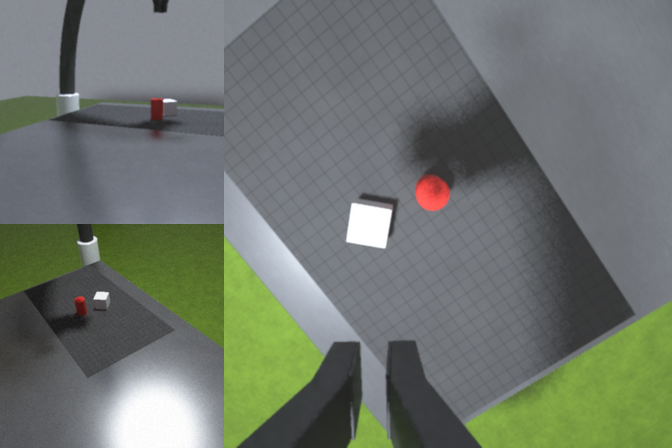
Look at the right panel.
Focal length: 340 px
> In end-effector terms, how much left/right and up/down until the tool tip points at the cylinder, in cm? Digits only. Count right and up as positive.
3.7, 4.5
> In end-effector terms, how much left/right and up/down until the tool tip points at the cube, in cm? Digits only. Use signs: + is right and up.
-2.2, 1.3
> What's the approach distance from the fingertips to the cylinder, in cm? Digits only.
21.5
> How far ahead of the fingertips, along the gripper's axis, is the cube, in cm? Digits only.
23.0
